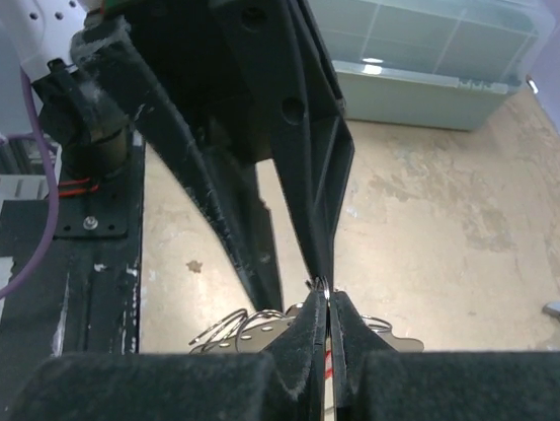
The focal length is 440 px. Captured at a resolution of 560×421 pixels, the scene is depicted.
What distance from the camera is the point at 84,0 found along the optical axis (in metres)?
0.155

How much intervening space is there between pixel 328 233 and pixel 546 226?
22.40 inches

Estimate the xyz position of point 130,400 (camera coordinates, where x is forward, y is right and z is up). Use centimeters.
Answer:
(3.4, -1.1, -1.4)

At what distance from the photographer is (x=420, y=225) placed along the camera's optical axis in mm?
569

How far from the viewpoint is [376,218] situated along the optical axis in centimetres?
56.2

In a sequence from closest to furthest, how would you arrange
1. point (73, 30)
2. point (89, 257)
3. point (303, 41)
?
point (303, 41)
point (73, 30)
point (89, 257)

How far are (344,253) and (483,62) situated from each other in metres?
0.328

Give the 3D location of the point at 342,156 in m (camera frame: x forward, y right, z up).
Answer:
(0.206, 0.030, 0.025)

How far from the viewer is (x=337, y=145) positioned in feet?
0.673

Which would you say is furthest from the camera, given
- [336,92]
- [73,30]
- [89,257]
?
[89,257]

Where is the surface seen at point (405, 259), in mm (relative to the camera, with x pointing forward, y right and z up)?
(534, 157, -60)

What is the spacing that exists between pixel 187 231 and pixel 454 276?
0.326 meters

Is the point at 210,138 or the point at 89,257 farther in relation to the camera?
the point at 89,257

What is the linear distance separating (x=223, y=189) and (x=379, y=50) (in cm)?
44.5

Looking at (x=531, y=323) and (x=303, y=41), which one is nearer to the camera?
(x=303, y=41)

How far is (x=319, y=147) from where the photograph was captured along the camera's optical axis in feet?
0.608

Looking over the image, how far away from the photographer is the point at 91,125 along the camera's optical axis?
40.9 cm

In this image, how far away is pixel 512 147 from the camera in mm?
704

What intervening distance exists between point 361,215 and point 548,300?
27.2 centimetres

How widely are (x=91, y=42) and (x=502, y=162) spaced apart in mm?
677

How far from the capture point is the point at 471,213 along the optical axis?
0.599m

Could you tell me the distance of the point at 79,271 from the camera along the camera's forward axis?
1.492ft
